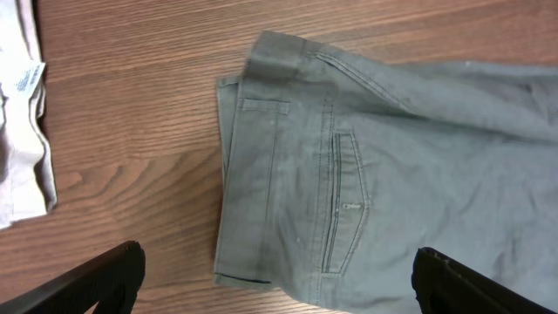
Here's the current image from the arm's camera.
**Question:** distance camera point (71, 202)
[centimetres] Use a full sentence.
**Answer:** The range from the camera to point (71, 202) is 26.8 centimetres.

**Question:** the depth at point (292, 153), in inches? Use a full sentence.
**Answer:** Seen from the camera, point (292, 153) lies at a depth of 10.9 inches.

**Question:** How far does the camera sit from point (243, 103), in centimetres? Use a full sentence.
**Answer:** The z-distance from the camera to point (243, 103) is 27.5 centimetres.

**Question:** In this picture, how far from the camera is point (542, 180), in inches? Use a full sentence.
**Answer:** The range from the camera to point (542, 180) is 11.4 inches.

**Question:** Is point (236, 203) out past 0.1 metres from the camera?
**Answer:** Yes.

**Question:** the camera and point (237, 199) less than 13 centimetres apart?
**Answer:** No.

